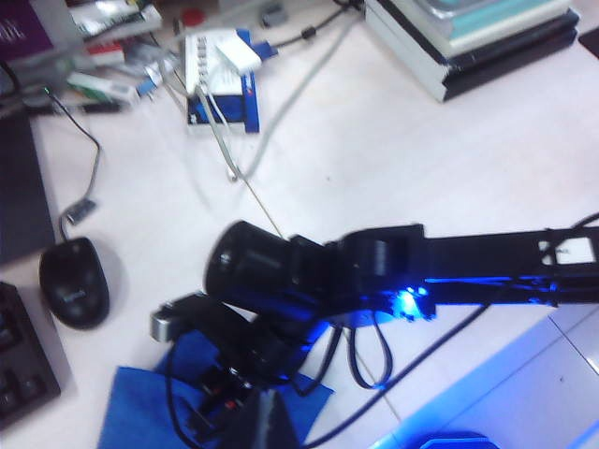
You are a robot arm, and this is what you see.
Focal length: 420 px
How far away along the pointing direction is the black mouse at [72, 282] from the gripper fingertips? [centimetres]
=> 30.1
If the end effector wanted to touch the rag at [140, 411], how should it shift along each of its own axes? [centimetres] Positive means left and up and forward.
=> [15.3, -27.6, 20.7]
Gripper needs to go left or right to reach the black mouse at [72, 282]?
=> left
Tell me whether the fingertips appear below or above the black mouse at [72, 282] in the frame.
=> Below.
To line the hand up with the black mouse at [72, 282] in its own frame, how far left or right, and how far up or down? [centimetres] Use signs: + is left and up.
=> [24.3, -19.3]
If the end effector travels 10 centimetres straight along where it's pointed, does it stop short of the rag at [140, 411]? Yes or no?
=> Yes.
